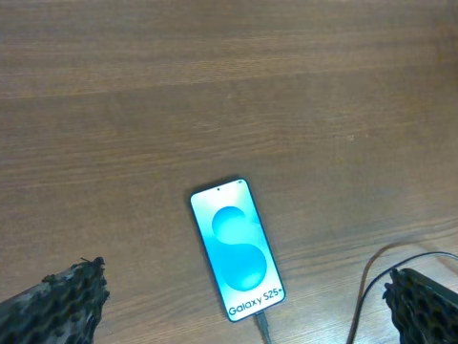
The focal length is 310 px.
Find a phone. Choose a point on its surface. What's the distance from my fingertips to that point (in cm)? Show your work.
Where the fingertips would meet: at (249, 282), depth ~ 9.5 cm
Phone: at (242, 262), depth ~ 36.9 cm
Forward = object depth - fingertip depth = 36.9 - 9.5 = 27.4 cm
Right of the fingertips ~ -1.0 cm
Down from the fingertips ~ 7.3 cm
Total distance = sqrt(forward**2 + right**2 + down**2) = sqrt(27.4**2 + (-1.0)**2 + 7.3**2) = 28.4 cm
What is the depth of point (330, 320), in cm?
39.7
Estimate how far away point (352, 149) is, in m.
0.445
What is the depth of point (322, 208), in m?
0.418
